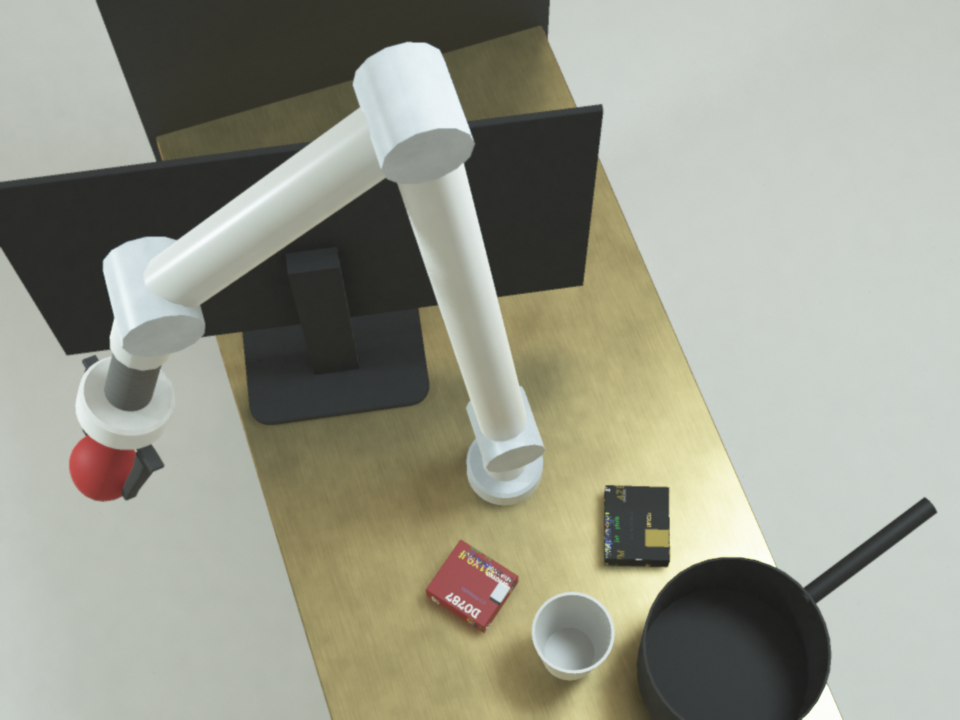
At what distance from the camera does the pot at <747, 635> appear? Report lengths in metres. Number only.
1.78
Identify whichever of the box at <472, 586> and the spot at pixel <112, 659> lies farther from the camera.
spot at pixel <112, 659>
Please tell me the depth of the monitor at <319, 269> as seen from the camera. Report lengths in metres. Number only.
1.66
For the spot at pixel <787, 558> and the cup at <572, 634>, whose distance to the camera is larger?
spot at pixel <787, 558>
For the log: distance between the spot at pixel <743, 236> and the monitor at <319, 269>? Report lengths in metres. Number only.
1.43
how far is it the cup at <572, 634> to the spot at pixel <112, 659>
Report lengths in metres. Number only.
1.11
How much distance separates the camera from the spot at pixel <743, 236>? Report lengths in metres. Number only.
2.92
how far the pot at <747, 635> from the spot at pixel <493, 273>
Report lengths in metres. Number only.
0.50
